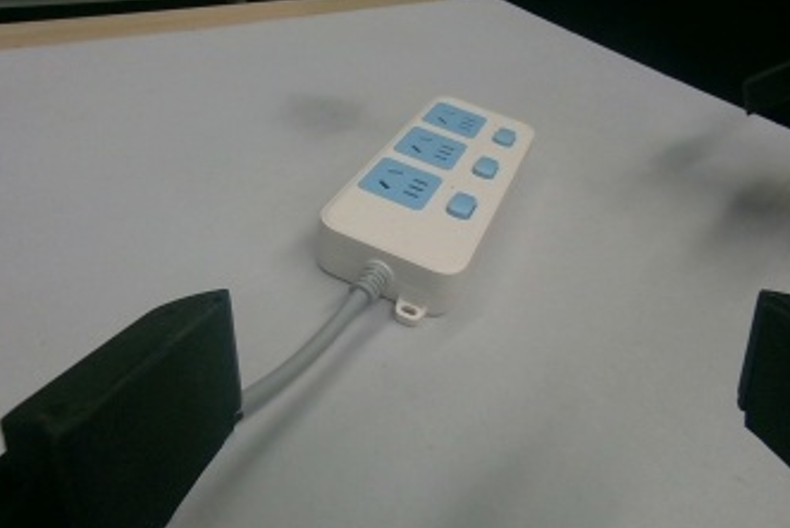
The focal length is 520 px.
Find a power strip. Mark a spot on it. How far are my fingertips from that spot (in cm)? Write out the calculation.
Where the fingertips would meet: pixel (485, 307), depth ≈ 11.4 cm
Power strip: pixel (409, 218), depth ≈ 24.0 cm
Ahead = object depth - fingertip depth = 24.0 - 11.4 = 12.6 cm
Right of the fingertips ≈ -2.5 cm
Down from the fingertips ≈ -3.3 cm
Total distance = √(ahead² + right² + down²) = √(12.6² + (-2.5)² + (-3.3)²) = 13.3 cm
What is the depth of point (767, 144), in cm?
47.8
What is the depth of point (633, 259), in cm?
30.4
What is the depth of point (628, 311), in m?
0.269
